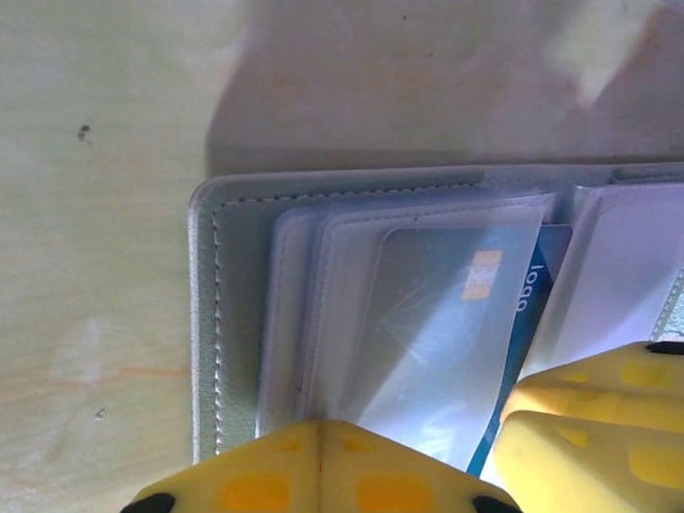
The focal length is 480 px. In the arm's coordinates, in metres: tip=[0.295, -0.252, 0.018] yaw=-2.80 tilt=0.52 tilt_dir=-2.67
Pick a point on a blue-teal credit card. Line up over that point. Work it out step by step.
Blue-teal credit card: at (551, 245)
Spot straight below the gripper: (320, 416)
Offset right in the image ≈ 0.062 m
Offset up in the image ≈ 0.025 m
Image right, in the arm's axes = (cos(yaw), sin(yaw)) = (cos(-2.80), sin(-2.80)) = (-0.942, -0.335)
Image up, in the arm's axes = (-sin(yaw), cos(yaw)) = (0.335, -0.942)
Move = offset right · image right + offset up · image up = 0.062 · (-0.942, -0.335) + 0.025 · (0.335, -0.942) = (-0.050, -0.044) m
Goal = tip + move = (0.295, -0.252) + (-0.050, -0.044) = (0.245, -0.296) m
Distance to move = √((-0.050)² + (-0.044)²) = 0.067 m
Lined up already (within 0.02 m)? 0.067 ≥ 0.02, so no
